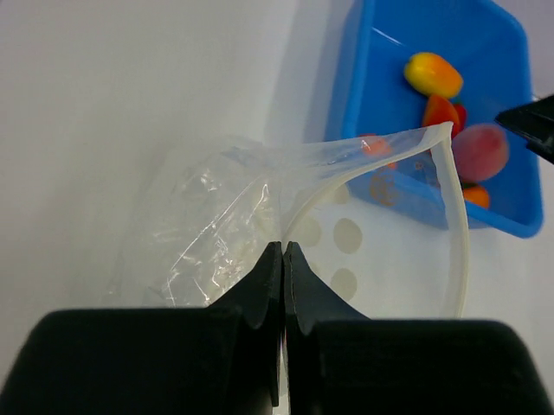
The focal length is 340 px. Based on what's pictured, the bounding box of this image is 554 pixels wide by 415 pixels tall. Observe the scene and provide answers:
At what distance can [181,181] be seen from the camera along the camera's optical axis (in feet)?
1.301

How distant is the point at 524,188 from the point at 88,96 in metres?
0.569

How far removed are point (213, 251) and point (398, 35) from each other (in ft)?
1.690

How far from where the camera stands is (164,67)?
431 millimetres

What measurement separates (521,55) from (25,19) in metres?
0.694

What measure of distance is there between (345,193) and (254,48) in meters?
0.250

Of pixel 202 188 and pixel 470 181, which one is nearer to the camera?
pixel 202 188

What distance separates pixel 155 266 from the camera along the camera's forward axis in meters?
0.359

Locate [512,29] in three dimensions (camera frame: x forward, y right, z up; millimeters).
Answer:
(557, 384, 297)

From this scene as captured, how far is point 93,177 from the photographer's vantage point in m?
0.364

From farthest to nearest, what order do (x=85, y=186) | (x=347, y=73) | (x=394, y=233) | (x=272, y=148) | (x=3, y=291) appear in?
(x=394, y=233) → (x=272, y=148) → (x=347, y=73) → (x=85, y=186) → (x=3, y=291)

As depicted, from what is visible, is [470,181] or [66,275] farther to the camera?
[470,181]

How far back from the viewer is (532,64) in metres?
0.706

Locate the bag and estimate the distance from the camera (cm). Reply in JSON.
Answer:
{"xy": [381, 226], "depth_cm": 49.1}

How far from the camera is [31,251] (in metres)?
0.326

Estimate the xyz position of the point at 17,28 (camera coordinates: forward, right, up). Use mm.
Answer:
(377, -296, 203)

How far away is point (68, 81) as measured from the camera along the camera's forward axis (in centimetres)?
38.2

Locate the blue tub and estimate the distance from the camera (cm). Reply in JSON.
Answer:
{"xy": [512, 226], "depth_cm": 41.1}

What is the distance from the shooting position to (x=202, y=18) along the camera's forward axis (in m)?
0.475
